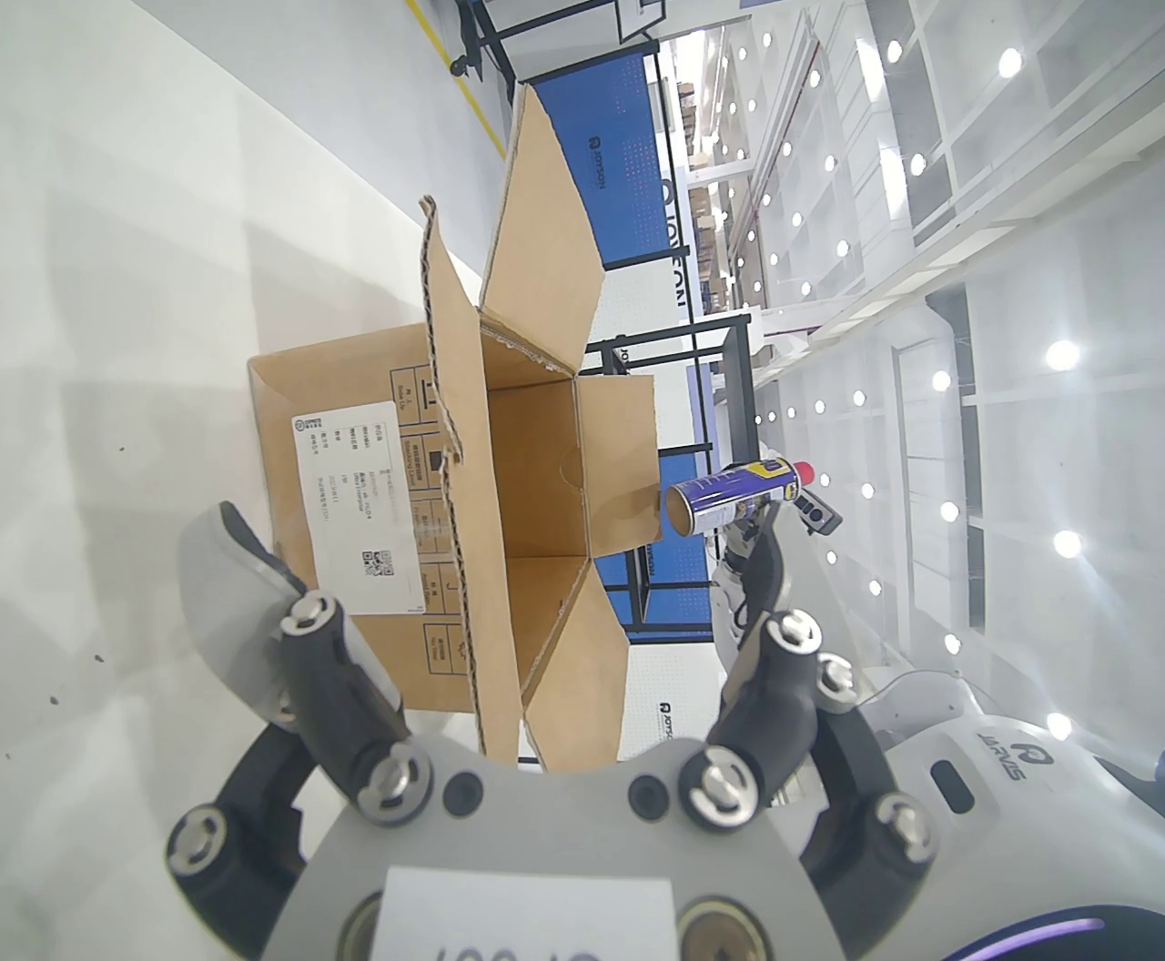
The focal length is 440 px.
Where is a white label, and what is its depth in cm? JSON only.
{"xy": [349, 455], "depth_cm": 26.3}
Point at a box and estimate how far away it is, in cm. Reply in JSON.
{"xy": [450, 481], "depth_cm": 11.7}
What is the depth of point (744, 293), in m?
5.144
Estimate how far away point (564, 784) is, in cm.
6.1
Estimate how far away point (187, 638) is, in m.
0.225
